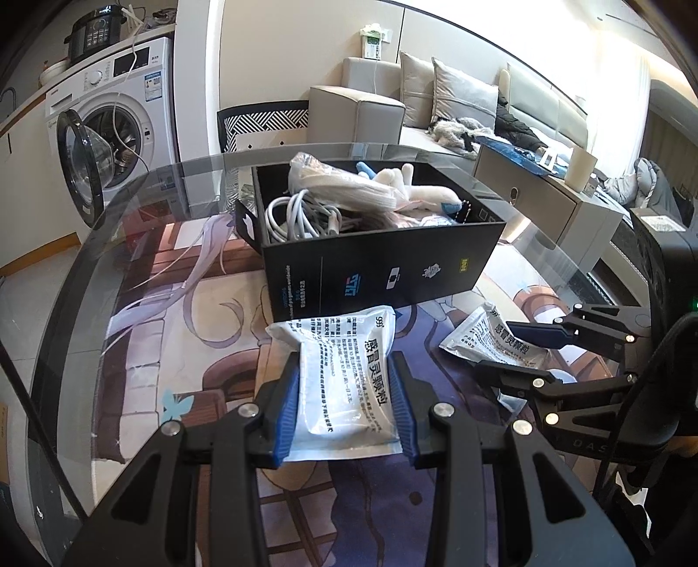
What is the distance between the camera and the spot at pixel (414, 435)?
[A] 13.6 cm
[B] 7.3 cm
B
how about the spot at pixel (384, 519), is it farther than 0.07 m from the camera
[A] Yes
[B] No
A
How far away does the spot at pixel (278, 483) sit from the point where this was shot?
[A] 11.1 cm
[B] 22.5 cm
A
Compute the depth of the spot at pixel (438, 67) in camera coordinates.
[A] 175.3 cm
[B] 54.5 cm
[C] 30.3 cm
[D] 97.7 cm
D
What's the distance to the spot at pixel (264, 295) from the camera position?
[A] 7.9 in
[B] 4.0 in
A
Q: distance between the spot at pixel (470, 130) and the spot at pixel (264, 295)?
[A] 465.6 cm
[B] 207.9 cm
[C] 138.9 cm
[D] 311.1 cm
C
